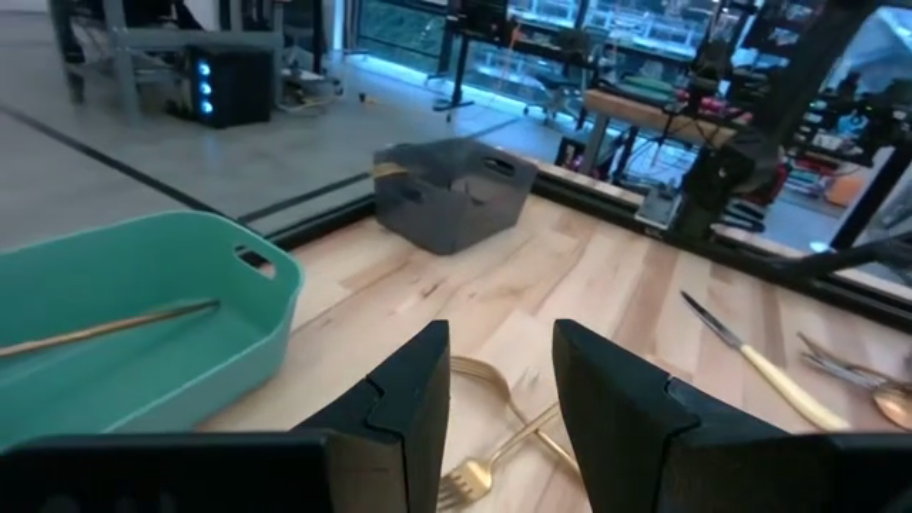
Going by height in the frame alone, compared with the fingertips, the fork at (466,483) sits lower.
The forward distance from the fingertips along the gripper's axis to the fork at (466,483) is 12.8 cm.
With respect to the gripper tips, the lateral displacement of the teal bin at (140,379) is 22.7 cm left.
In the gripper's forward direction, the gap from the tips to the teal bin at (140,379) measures 16.6 cm.
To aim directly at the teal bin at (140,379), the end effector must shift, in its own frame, down.
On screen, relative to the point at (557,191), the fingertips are lower.
